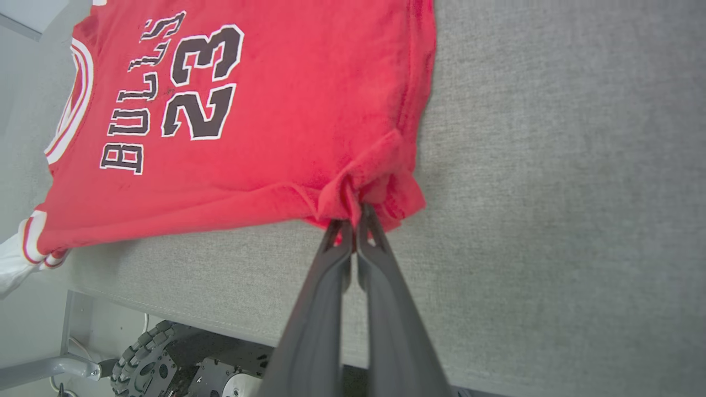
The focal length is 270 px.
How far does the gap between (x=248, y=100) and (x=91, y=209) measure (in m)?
0.193

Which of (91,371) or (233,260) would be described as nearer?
(233,260)

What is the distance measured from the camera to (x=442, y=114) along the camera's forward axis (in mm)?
144

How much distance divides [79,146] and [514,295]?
41.1cm

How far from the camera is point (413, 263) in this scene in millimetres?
146

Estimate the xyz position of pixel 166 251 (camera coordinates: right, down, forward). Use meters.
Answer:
(-0.155, 0.048, 0.222)

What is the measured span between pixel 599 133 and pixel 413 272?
0.110 m

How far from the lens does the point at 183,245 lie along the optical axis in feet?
0.698

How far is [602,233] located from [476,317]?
0.069m

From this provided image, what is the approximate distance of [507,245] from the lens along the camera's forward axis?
0.130 metres

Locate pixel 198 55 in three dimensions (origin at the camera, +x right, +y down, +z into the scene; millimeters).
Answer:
(-125, -114, 217)

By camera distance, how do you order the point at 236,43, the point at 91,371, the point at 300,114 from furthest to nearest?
1. the point at 91,371
2. the point at 236,43
3. the point at 300,114

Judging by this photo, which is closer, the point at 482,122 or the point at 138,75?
the point at 482,122

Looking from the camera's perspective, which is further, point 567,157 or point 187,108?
point 187,108

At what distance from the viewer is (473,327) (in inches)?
5.30

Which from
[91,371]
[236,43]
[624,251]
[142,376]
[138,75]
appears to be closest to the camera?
[624,251]

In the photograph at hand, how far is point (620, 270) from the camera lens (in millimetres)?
113

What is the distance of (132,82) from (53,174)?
16.4 centimetres

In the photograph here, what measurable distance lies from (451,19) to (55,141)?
0.428 meters

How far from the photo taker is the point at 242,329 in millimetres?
193

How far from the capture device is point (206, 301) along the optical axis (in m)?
0.209

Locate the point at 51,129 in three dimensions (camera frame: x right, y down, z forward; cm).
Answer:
(-39.0, -8.5, 33.1)

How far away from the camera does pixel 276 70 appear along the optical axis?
7.18 inches
